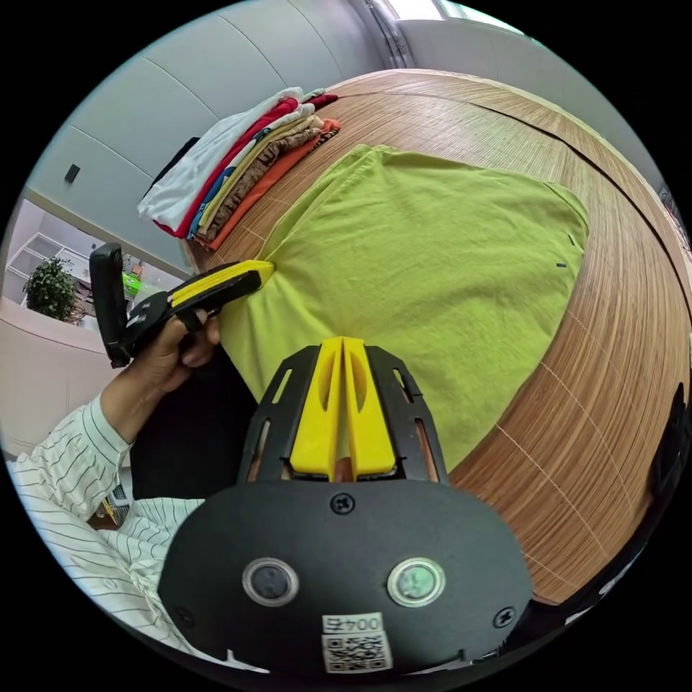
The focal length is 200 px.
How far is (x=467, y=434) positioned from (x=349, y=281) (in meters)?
0.152

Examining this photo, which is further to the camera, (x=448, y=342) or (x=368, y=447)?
(x=448, y=342)

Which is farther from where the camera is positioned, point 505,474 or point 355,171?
point 355,171

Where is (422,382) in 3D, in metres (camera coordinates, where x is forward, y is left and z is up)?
(0.135, -0.052, -0.021)

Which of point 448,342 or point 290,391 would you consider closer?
point 290,391

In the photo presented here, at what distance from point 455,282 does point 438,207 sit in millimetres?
88

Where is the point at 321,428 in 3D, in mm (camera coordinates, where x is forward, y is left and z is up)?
(71, 10, -28)

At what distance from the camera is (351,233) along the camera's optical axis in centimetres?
17.7

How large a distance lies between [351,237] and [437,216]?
8.6 centimetres

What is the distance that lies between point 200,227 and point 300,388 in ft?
1.090

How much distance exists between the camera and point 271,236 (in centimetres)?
19.9

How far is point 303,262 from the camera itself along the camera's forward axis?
18.3 cm

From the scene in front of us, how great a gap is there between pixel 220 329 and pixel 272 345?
95 millimetres

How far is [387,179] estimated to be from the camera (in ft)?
0.595

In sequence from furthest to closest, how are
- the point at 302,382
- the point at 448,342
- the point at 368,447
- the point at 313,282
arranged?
1. the point at 313,282
2. the point at 448,342
3. the point at 302,382
4. the point at 368,447

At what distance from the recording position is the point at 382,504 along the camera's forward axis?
44mm

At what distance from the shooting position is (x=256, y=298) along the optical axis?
19.2 centimetres

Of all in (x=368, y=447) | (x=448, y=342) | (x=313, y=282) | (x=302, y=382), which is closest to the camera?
(x=368, y=447)

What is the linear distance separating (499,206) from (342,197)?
0.548ft

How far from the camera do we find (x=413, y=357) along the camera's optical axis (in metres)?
0.140

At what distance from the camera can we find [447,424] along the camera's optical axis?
0.125 metres

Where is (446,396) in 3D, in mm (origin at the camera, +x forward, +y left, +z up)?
(128, -68, -31)

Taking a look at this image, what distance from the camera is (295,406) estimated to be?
0.078 m
